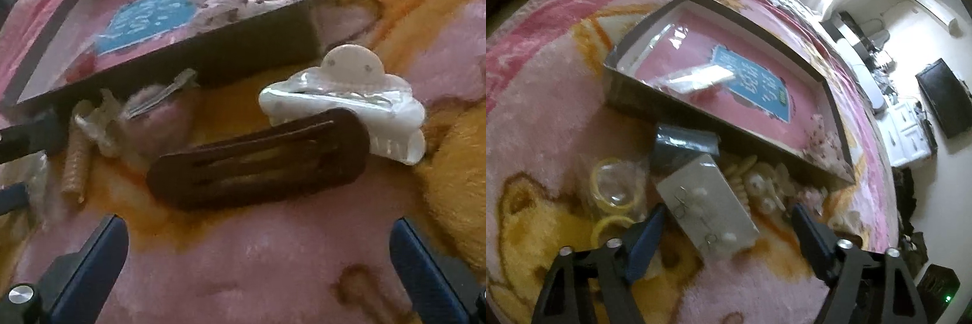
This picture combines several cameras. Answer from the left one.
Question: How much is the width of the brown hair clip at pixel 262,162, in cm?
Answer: 3.2 cm

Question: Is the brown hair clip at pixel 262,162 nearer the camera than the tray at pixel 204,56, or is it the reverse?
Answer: the brown hair clip

